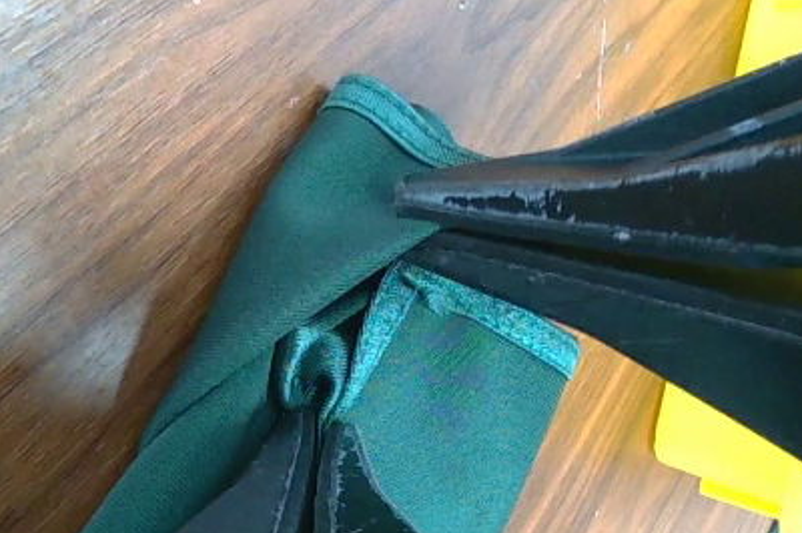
1. From the fingertips, how far forward (along the gripper axis) is the cloth at 450,379 in cm?
1.6 cm.
2. is the gripper right of the cloth at 450,379
No.
